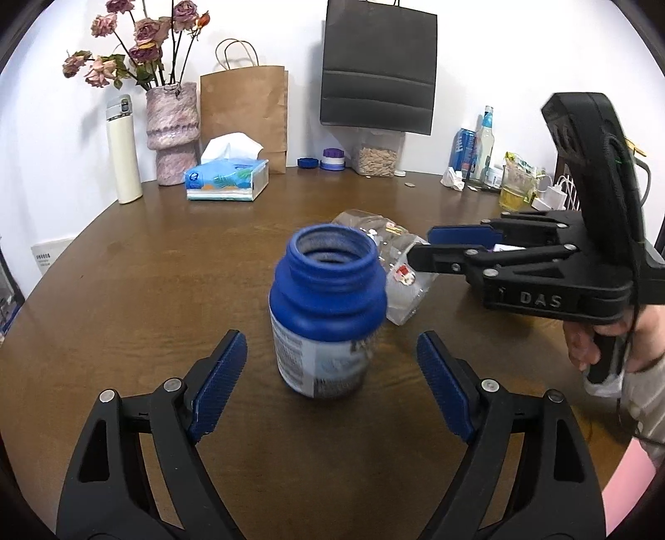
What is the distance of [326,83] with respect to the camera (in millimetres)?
423

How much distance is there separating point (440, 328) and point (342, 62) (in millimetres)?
505

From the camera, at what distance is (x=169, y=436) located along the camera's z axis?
0.05 meters

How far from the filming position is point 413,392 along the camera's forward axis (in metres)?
0.15

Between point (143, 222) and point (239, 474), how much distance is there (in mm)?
394

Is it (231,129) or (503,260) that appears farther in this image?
(231,129)

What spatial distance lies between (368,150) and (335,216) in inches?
10.32

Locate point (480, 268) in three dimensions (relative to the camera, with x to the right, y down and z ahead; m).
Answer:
(0.077, 0.002, 0.117)

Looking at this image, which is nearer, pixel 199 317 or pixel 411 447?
pixel 411 447

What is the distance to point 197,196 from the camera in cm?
39.2

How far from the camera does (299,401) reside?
0.15m

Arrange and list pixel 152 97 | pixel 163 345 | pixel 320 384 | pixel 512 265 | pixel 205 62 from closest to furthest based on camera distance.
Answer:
1. pixel 512 265
2. pixel 320 384
3. pixel 163 345
4. pixel 152 97
5. pixel 205 62

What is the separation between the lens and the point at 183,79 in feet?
1.37

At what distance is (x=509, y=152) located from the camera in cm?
64.0

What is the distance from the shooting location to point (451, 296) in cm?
24.1

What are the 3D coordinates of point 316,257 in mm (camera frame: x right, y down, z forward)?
(-7, -4, 128)

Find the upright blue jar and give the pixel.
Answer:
[328, 312]

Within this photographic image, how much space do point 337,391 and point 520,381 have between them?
157 mm
